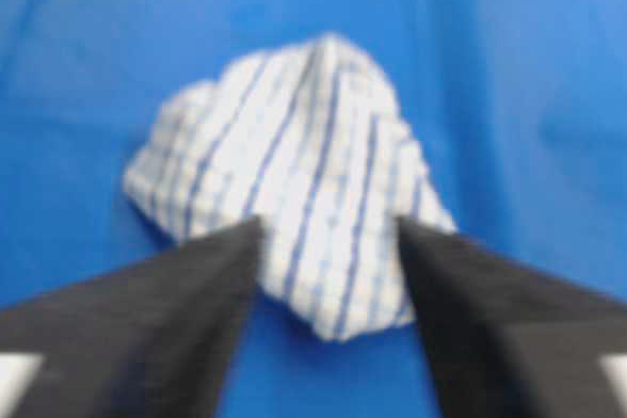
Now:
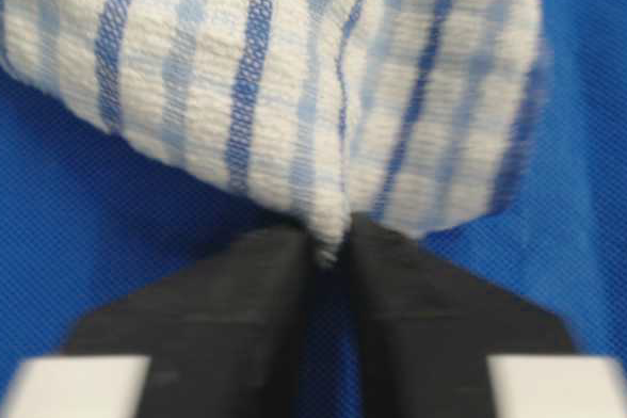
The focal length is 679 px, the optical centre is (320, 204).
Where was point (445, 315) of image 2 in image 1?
on the gripper
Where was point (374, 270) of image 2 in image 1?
on the gripper
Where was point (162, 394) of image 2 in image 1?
on the gripper
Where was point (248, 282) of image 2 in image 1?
on the gripper
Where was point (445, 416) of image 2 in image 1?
on the gripper
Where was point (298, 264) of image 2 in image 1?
on the gripper
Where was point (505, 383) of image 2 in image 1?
on the gripper
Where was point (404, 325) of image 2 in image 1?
on the gripper
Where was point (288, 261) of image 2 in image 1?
on the gripper
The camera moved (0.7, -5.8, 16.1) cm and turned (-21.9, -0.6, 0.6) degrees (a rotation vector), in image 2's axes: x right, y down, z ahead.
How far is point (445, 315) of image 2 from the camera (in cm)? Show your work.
In image 1: it moves with the camera, so can't triangulate
Estimated depth ≈ 8.1 cm
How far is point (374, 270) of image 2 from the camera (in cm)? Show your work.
In image 1: it moves with the camera, so can't triangulate
Estimated depth ≈ 9.9 cm
